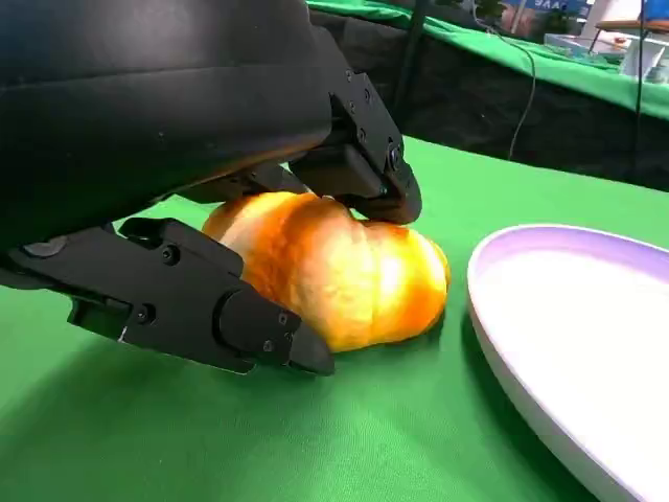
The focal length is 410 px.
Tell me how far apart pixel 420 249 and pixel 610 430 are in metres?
0.10

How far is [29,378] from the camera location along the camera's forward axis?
0.421ft

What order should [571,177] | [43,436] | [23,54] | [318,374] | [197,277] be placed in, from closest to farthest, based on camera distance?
1. [23,54]
2. [197,277]
3. [43,436]
4. [318,374]
5. [571,177]

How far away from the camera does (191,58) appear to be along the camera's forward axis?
0.203 ft

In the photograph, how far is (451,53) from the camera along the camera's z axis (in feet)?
2.41

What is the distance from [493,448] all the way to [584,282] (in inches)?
5.49

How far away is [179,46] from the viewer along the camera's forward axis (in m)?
0.06

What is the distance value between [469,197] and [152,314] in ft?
0.97

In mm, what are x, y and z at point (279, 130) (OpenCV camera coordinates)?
(-11, -23, 76)

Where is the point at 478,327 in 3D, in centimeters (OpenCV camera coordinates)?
(5.1, 2.8, 15.1)

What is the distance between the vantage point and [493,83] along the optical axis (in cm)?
74.0

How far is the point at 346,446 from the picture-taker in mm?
127

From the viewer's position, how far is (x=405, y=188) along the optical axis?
14.3cm

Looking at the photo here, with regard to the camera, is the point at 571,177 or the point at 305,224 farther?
the point at 571,177

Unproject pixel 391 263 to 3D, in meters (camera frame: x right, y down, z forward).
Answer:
(0.018, 0.004, 0.146)

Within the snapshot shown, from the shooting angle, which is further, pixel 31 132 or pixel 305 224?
pixel 305 224

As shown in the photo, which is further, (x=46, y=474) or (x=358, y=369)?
(x=358, y=369)

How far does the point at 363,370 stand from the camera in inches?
6.09

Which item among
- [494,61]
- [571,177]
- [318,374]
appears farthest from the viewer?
[494,61]

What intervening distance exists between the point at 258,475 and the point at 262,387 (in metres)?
0.03

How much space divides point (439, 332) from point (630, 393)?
0.08 m

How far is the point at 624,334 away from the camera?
0.20m

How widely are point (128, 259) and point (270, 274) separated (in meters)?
0.06
